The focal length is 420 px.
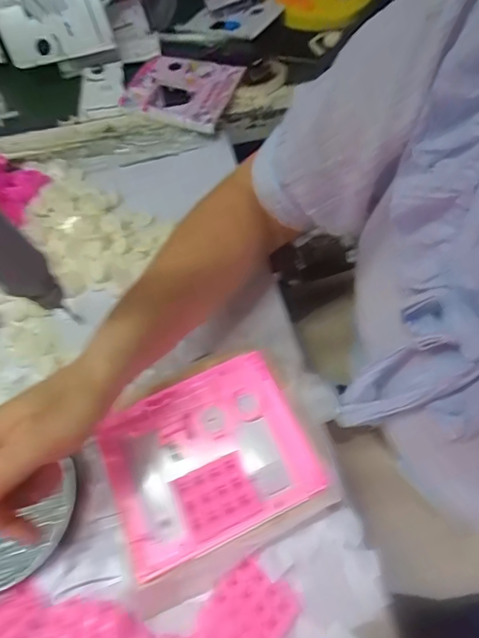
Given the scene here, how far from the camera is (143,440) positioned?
369mm

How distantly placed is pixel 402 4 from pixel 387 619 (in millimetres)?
436

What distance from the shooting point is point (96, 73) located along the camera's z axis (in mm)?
623

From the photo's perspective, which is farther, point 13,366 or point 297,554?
point 13,366

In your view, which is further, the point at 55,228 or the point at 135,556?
the point at 55,228

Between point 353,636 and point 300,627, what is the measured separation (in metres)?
0.041

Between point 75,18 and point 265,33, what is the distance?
0.897 ft

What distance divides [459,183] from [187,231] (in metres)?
0.210

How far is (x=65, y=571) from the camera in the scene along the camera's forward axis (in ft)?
1.153

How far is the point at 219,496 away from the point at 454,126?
1.014 ft

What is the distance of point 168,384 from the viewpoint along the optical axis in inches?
15.16

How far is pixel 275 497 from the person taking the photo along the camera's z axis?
35.0 cm

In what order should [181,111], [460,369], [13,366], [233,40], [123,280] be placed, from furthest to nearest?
[233,40], [181,111], [123,280], [13,366], [460,369]

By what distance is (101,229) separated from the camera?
492 millimetres

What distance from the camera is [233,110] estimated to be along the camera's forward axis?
22.65 inches

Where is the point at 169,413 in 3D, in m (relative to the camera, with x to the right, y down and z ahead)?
(-0.063, 0.085, 0.379)

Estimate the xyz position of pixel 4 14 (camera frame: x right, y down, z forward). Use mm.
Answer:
(-330, -428, 592)

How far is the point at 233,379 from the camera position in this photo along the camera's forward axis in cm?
38.9

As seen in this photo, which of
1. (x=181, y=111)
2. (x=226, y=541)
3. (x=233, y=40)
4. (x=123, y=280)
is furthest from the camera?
(x=233, y=40)

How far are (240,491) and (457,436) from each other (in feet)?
0.574

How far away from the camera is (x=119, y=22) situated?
0.637 meters

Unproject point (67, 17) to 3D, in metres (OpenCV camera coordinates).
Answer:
(-0.241, -0.423, 0.590)

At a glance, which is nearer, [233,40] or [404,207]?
[404,207]
